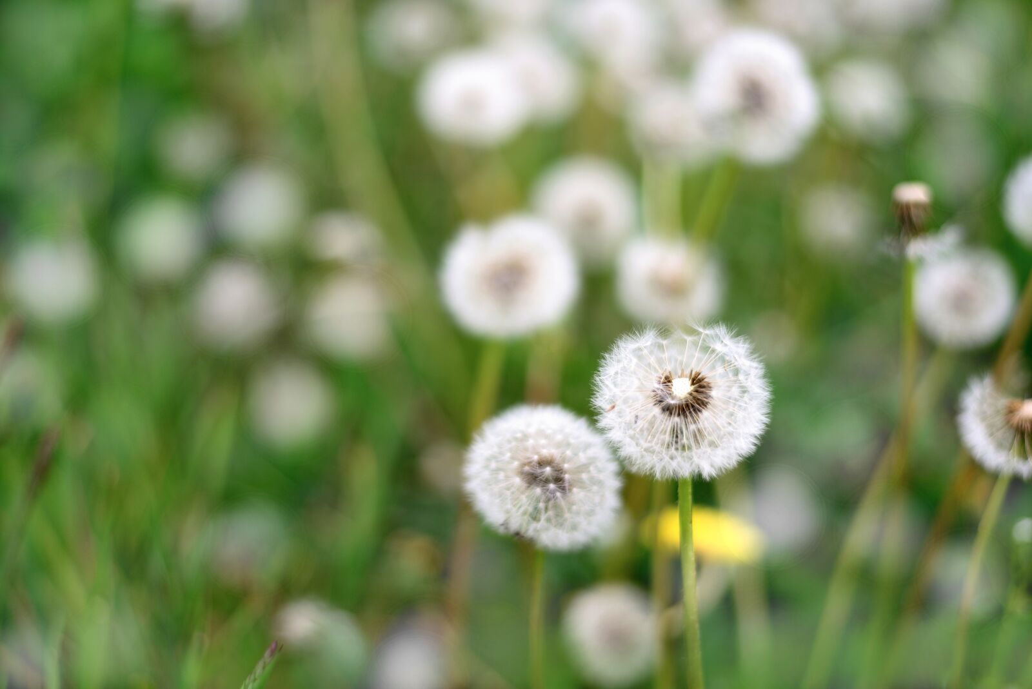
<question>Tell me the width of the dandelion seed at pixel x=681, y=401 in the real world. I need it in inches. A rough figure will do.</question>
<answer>About 2 inches, judging by the image.</answer>
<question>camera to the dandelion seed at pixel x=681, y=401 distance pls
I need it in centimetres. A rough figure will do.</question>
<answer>Somewhere near 31 centimetres.</answer>
